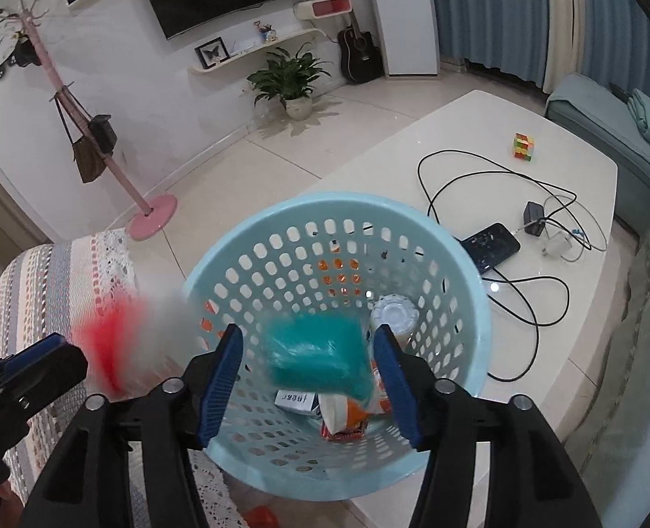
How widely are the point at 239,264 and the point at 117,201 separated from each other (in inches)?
68.14

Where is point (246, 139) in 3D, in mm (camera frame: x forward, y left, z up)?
(1740, 533, 858)

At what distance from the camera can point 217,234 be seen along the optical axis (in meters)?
1.25

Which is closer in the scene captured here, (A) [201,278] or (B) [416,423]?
(B) [416,423]

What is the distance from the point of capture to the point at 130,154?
132.5cm

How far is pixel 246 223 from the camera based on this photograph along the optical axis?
0.28m

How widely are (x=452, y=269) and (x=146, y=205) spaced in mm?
1720

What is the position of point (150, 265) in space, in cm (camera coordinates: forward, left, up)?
(123.9, 89.0, -0.7)

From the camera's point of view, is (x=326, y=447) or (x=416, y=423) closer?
(x=416, y=423)

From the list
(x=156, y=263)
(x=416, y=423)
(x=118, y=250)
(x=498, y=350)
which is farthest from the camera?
(x=156, y=263)

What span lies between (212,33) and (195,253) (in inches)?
53.85

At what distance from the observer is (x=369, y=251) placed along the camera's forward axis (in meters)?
0.31

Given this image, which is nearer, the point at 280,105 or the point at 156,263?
the point at 156,263

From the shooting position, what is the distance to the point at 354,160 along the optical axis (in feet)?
2.36

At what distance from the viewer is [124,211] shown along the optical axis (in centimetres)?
149.3

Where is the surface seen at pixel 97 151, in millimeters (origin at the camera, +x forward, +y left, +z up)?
(974, 1133, 572)

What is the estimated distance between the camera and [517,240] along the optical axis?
0.48m

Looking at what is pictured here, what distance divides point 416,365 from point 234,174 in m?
1.63

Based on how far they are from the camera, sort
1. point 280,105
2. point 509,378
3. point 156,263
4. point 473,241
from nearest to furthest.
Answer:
point 509,378 < point 473,241 < point 156,263 < point 280,105

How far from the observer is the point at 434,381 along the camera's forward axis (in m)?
0.08

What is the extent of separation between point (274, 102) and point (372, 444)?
6.739ft

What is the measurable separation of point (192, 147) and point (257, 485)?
1.90 metres

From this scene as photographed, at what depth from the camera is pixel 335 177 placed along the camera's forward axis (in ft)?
2.27
